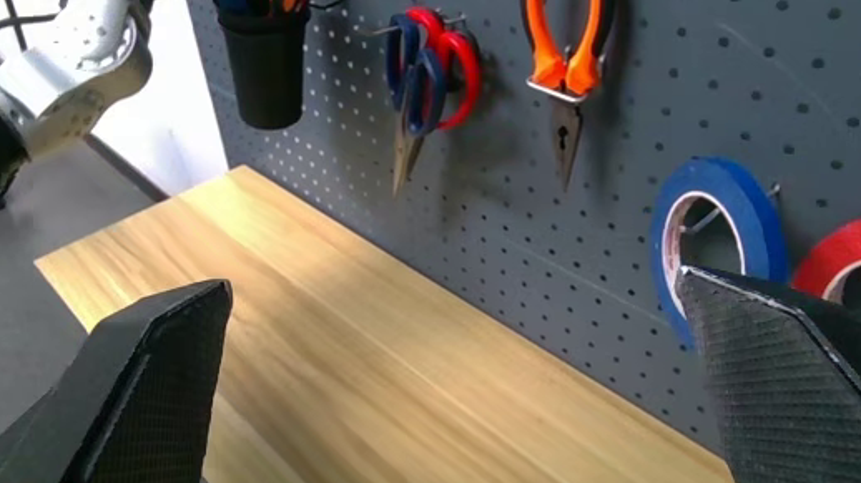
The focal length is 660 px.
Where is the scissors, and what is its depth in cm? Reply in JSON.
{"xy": [426, 52], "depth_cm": 46.0}
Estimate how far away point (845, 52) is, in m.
0.319
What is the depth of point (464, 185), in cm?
58.5
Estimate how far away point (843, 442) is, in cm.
6.8
